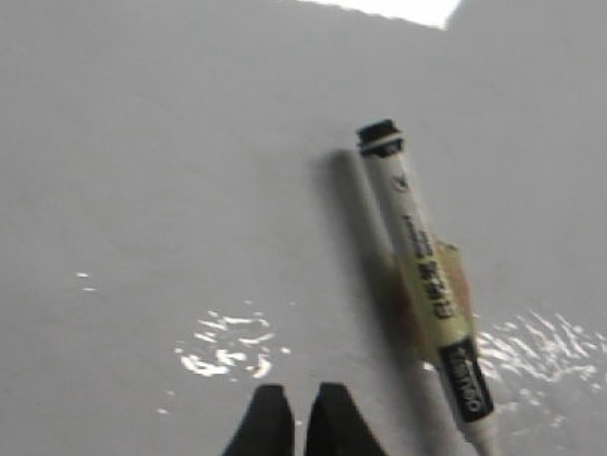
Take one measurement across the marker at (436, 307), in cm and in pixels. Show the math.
Physical span ≈ 1.5 cm
Edges: (415, 315), (456, 301)
Span in the image = sqrt((456 - 415)^2 + (315 - 301)^2) = 43 px
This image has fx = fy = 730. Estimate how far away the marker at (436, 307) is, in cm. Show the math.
Depth = focal length * physical span / span in the image = 730 * 1.5 / 43 = 25.5 cm
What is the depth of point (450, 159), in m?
0.281
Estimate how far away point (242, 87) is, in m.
0.253
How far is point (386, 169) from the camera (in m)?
0.246
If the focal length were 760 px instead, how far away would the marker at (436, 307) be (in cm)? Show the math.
Depth = focal length * physical span / span in the image = 760 * 1.5 / 43 = 26.5 cm
